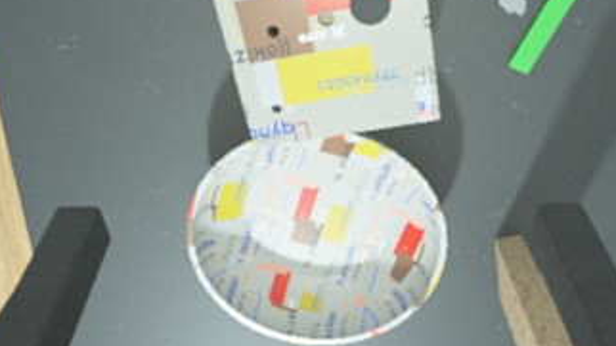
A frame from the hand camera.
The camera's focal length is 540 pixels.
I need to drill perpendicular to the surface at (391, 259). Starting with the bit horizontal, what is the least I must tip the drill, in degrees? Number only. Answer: 56
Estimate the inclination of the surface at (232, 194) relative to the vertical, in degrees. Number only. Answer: 54
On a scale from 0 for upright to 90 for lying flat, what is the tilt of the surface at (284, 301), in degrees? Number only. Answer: 45
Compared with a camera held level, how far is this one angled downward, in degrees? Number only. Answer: 62
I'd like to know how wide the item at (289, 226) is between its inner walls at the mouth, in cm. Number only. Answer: 12.8
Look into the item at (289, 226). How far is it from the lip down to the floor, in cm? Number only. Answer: 2.9
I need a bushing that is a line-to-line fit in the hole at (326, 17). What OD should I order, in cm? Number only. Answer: 0.6
